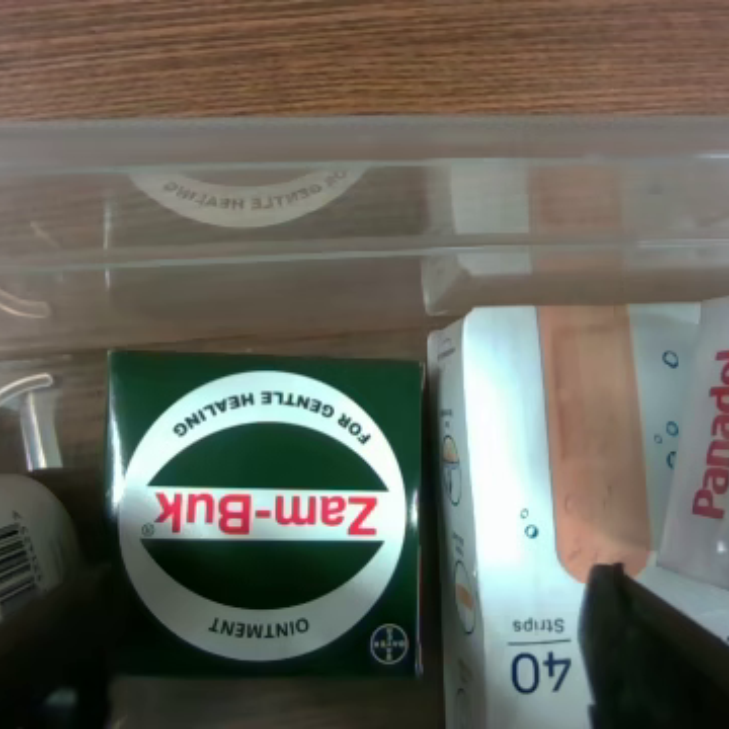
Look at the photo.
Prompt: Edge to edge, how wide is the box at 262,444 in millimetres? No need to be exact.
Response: 58 millimetres

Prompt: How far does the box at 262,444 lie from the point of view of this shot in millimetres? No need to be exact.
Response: 129 millimetres

